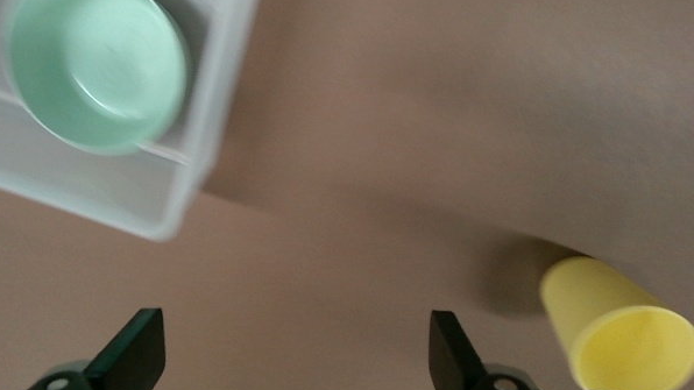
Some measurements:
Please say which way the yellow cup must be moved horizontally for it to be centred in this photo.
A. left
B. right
A

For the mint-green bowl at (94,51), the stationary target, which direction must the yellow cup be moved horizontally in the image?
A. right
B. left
B

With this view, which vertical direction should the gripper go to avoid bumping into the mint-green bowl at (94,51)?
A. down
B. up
A

